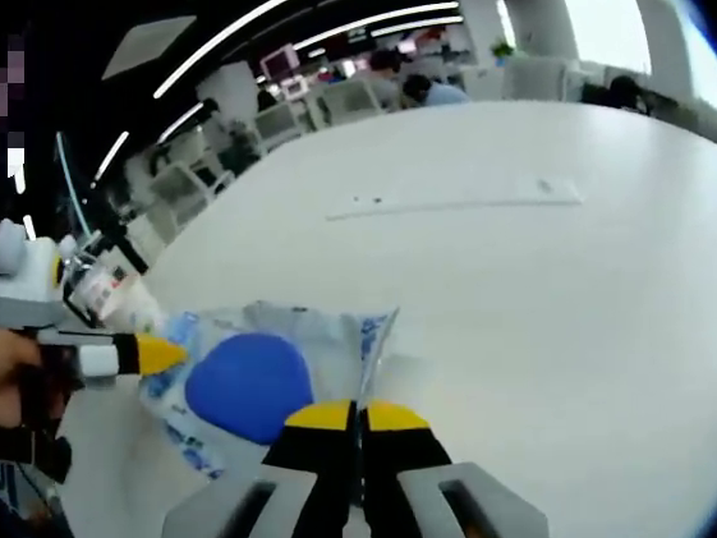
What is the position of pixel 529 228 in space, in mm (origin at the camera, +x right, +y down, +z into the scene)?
(154, -38, 208)

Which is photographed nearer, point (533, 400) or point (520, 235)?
point (533, 400)

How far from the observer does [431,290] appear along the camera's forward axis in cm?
19.5

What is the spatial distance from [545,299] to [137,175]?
533.5 centimetres

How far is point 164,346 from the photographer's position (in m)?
0.165

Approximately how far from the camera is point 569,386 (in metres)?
0.107

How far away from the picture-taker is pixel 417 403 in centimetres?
13.7

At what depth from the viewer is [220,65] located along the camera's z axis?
3532mm

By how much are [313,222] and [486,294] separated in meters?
0.226

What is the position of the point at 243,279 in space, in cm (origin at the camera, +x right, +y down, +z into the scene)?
(-13.2, 1.1, 29.2)

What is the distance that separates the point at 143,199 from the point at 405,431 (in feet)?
16.778

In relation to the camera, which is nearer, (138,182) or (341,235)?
(341,235)

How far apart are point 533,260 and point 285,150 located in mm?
798

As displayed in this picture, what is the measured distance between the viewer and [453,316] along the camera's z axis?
6.78 inches

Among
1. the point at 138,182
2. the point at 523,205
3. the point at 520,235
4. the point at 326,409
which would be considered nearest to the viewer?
the point at 326,409

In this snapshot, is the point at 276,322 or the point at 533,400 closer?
the point at 533,400

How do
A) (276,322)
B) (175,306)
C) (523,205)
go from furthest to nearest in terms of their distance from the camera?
1. (175,306)
2. (523,205)
3. (276,322)

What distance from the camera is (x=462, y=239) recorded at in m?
0.225

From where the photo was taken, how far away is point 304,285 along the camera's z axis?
0.808ft

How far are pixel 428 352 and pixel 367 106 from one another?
2.170m

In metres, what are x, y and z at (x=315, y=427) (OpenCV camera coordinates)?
(-0.015, 0.055, 0.082)

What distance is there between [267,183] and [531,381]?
1.914 feet

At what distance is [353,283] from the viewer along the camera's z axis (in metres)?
0.227
